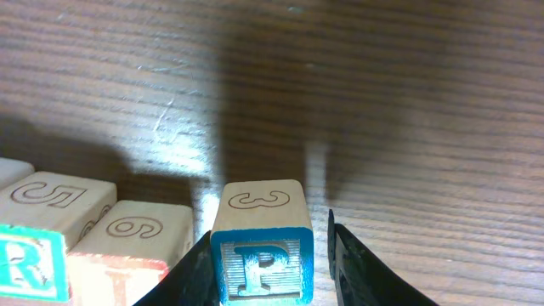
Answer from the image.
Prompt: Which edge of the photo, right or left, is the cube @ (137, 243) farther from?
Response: right

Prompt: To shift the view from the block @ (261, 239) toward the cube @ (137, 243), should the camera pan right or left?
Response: left

